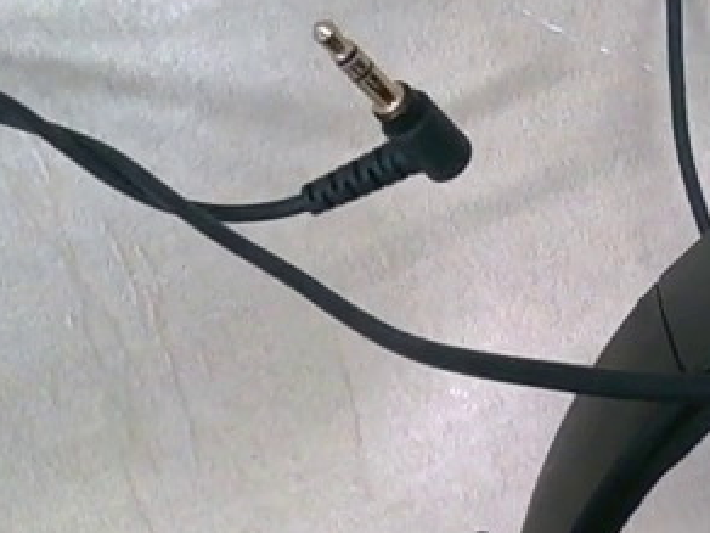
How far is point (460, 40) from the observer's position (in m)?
0.186

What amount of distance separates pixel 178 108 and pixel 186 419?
0.198 ft

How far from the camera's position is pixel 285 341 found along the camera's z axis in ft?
0.682

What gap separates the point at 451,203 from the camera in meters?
0.195

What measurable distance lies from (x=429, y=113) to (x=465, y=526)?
0.086 m

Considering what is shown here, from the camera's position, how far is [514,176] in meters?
0.192

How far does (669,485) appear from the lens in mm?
206

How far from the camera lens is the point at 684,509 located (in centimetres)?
20.8

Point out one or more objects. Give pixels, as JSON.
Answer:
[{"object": "thin cord", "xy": [178, 208]}]

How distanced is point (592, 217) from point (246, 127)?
63 mm

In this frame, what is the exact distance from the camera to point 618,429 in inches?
3.55

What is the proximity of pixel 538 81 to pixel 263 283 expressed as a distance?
2.49 inches

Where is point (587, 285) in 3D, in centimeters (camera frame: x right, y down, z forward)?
(4.4, 0.3, 19.6)

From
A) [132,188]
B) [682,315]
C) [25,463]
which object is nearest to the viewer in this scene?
[682,315]

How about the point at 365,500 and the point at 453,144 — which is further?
the point at 365,500

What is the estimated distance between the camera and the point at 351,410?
0.691ft

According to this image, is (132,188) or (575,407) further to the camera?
(132,188)

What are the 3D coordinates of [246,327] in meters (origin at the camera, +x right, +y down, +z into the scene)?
(-0.019, 0.012, 0.208)
